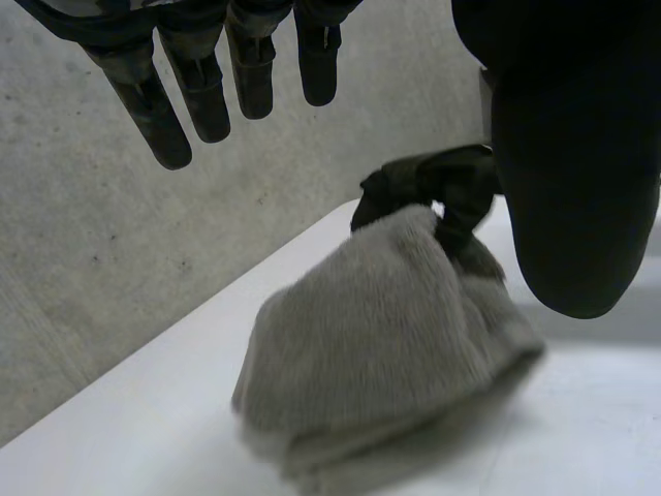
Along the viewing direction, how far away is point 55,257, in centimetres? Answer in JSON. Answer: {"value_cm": 54.6}
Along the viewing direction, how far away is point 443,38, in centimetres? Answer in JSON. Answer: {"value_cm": 134.5}
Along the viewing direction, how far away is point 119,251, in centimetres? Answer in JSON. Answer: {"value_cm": 60.6}
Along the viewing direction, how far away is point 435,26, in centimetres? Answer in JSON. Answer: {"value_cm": 130.3}
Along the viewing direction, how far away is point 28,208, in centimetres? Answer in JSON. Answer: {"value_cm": 52.4}
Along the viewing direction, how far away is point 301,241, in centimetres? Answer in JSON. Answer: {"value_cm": 82.2}
